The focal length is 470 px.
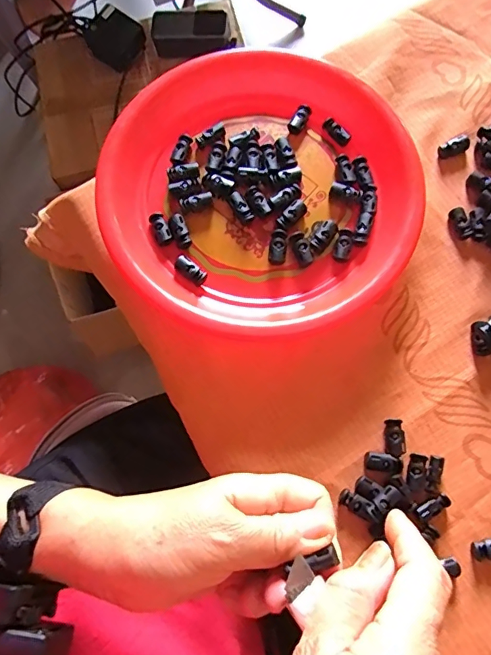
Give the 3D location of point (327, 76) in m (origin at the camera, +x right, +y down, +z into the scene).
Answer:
(0.071, -0.218, 0.406)

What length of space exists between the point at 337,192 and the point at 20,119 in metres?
0.918

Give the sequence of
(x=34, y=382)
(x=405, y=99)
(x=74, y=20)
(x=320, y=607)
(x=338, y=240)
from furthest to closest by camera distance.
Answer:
(x=74, y=20), (x=34, y=382), (x=405, y=99), (x=338, y=240), (x=320, y=607)

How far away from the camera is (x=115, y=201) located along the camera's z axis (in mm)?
378

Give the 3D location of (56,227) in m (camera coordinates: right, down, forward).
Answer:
(-0.178, -0.094, 0.439)

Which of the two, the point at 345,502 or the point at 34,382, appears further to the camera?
the point at 34,382

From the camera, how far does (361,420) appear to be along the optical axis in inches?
14.43

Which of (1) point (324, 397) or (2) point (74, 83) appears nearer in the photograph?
(1) point (324, 397)

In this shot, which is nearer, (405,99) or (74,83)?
(405,99)

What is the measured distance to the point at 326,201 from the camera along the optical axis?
39.7 centimetres

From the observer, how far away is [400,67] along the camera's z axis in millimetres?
448

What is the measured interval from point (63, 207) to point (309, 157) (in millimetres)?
226

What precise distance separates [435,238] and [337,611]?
1.004 feet

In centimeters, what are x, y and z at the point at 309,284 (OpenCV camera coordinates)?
(5.2, -3.5, 38.0)

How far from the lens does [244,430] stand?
1.214ft

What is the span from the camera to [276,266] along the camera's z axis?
0.381 m

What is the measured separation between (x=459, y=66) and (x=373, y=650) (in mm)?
489

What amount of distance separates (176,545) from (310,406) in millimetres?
179

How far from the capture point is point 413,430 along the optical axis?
0.362 meters

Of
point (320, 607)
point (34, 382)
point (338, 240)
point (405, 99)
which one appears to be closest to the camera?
point (320, 607)

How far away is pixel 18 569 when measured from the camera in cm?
23.4

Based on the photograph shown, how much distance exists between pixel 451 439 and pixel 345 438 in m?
0.082

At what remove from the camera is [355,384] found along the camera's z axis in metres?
0.375
